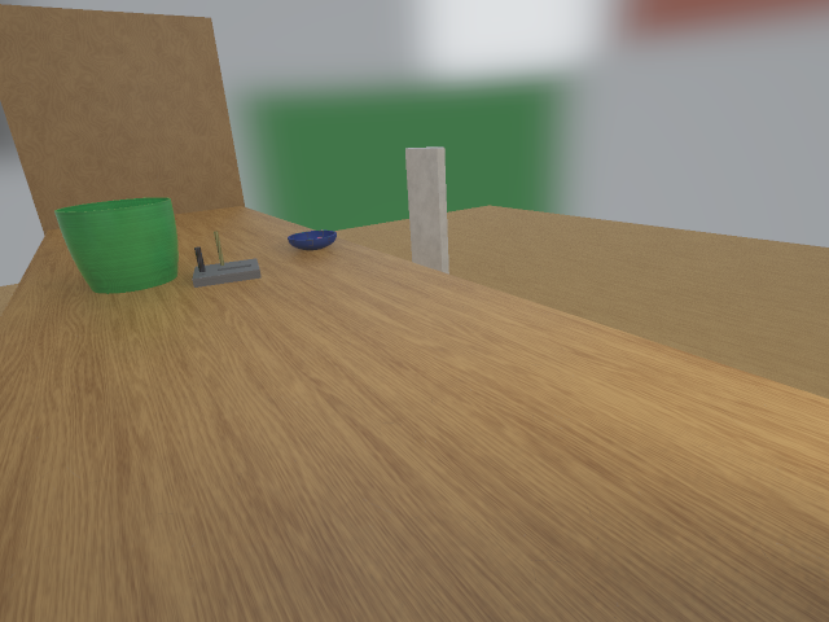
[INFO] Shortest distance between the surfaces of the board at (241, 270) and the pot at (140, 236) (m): 0.03 meters
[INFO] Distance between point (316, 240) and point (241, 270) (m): 0.18 meters
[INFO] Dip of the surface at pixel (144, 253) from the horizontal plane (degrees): 82°
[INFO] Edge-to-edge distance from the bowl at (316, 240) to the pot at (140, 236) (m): 0.20 meters
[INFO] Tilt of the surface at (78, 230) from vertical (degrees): 2°
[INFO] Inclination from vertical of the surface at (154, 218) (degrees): 1°
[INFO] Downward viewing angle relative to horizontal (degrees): 20°
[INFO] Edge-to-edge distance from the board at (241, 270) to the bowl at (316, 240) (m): 0.10 meters
